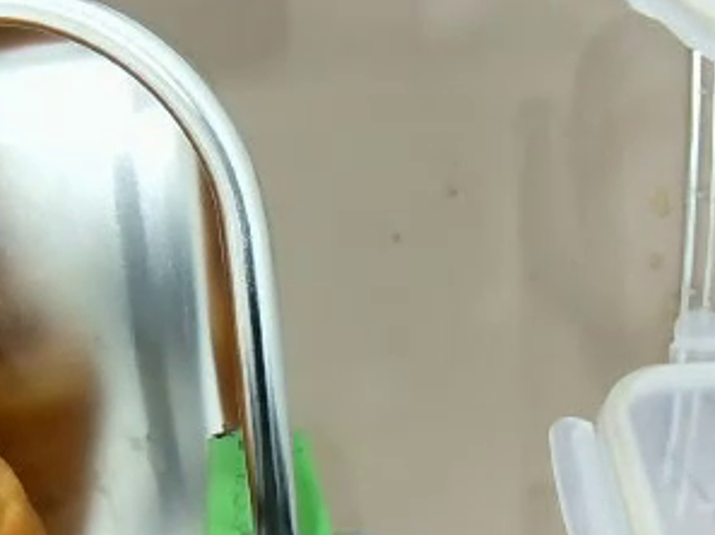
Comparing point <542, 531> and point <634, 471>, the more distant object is point <542, 531>.
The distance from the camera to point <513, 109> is 12.0 in.
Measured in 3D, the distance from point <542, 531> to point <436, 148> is 6.6 in.
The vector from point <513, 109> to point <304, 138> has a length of 2.9 in.
